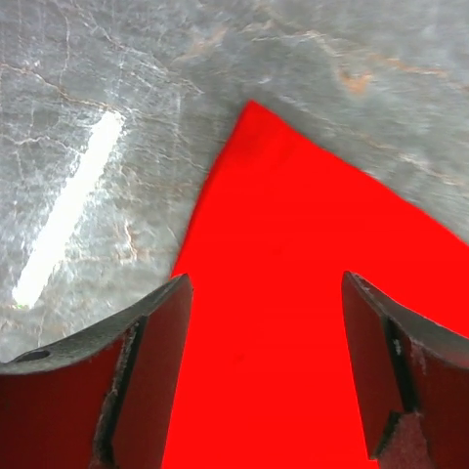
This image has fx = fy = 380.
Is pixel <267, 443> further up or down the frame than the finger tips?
Down.
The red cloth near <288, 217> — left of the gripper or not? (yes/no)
no
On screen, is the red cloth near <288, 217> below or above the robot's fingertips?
Above.
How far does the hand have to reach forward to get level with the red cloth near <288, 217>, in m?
About 0.059 m.
